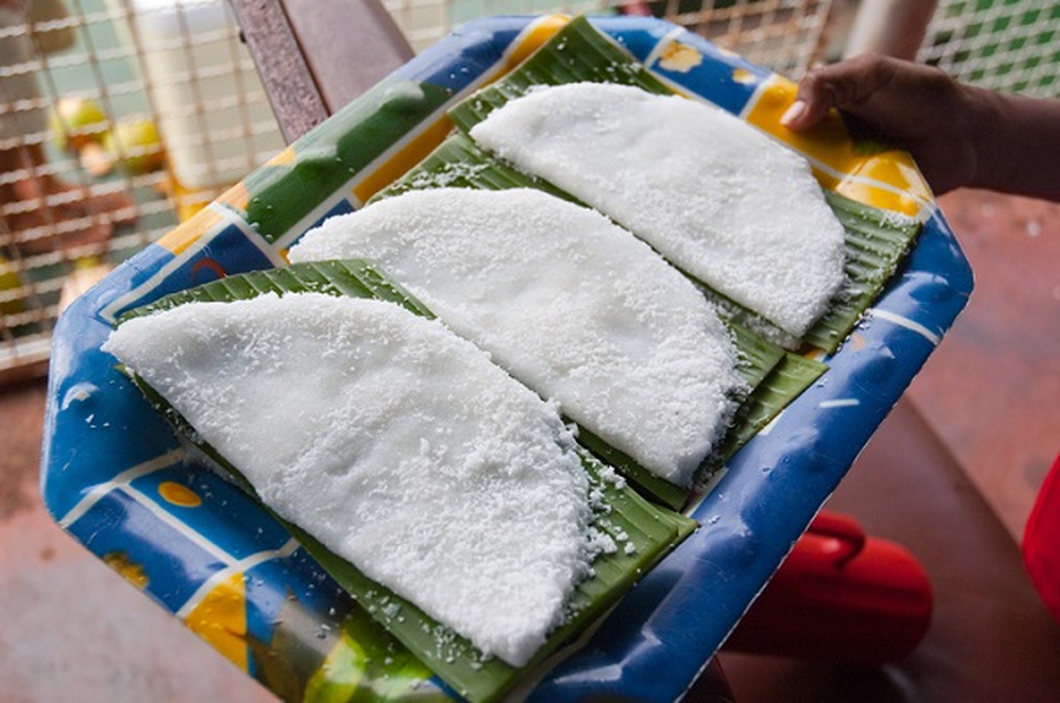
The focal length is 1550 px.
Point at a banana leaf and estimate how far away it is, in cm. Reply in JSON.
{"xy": [619, 68], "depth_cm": 70.6}
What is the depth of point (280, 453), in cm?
54.6
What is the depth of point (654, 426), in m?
0.580
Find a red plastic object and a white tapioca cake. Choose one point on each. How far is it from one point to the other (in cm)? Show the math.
Red plastic object: at (840, 599), depth: about 70.9 cm
White tapioca cake: at (387, 453), depth: about 54.8 cm
Offset across the image: about 20.7 cm
Depth offset = 70.9 - 54.8 = 16.1 cm
Total distance = sqrt(offset across the image^2 + depth offset^2) = sqrt(20.7^2 + 16.1^2) = 26.2 cm
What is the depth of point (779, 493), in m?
0.562
